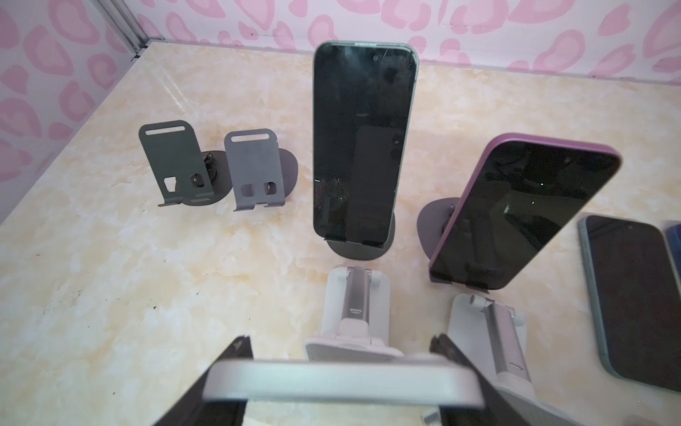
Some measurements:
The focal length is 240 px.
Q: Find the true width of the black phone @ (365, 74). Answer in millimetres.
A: Probably around 70 millimetres.
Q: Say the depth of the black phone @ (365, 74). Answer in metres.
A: It's roughly 0.160 metres from the lens.
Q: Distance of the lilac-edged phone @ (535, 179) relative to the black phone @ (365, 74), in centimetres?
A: Somewhere around 12.6 centimetres.
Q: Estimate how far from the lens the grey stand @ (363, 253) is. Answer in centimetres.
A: Around 26.8 centimetres.
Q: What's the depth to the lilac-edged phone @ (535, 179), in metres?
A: Roughly 0.150 metres.
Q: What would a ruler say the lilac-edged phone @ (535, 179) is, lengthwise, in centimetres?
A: I'd say 15.2 centimetres.
